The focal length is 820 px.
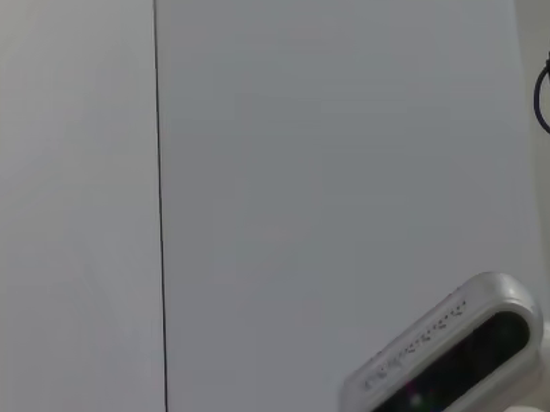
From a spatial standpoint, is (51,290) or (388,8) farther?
(388,8)

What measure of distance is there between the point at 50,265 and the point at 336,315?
0.975ft

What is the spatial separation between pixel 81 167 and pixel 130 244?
10.4cm

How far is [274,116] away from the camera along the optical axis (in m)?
0.869

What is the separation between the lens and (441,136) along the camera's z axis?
0.834m

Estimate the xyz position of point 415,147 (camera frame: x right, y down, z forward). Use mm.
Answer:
(141, -59, 836)

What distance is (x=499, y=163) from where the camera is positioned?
2.690ft

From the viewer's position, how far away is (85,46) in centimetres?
75.4

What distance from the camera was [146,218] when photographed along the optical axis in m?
0.825

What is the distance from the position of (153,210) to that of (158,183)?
1.38 inches

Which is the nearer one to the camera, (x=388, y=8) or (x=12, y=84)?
(x=12, y=84)

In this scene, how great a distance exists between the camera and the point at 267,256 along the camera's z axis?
0.840 meters

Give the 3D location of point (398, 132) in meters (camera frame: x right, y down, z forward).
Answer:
(0.124, -0.074, 0.842)

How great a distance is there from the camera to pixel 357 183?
0.839m

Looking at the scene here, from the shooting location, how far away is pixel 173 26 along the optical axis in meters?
0.907

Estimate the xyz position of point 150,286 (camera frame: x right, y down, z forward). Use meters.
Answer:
(-0.125, 0.081, 0.816)

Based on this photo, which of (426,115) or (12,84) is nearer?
(12,84)

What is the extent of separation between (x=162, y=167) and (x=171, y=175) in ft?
0.047

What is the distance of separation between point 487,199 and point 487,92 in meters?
0.110

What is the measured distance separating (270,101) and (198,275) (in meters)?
0.199

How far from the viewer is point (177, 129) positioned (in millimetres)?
884
